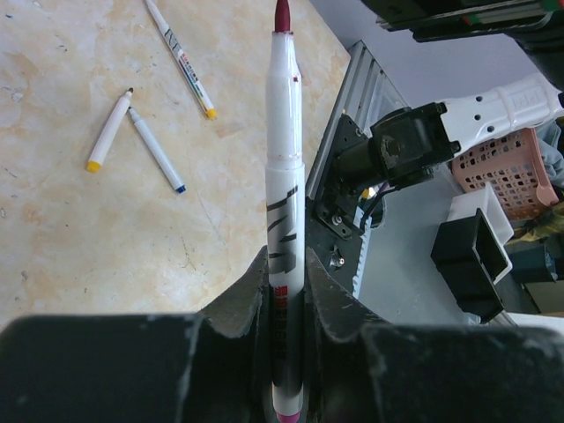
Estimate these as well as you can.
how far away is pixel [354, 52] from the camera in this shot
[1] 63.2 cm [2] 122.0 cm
1
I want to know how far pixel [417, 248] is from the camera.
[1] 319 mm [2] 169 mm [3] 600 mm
3
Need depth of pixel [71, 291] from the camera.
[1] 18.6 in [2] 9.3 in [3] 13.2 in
2
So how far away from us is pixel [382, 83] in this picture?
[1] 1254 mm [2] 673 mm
2
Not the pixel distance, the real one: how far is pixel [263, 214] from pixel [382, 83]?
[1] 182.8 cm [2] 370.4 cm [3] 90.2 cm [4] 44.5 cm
4
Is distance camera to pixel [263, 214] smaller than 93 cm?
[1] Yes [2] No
1
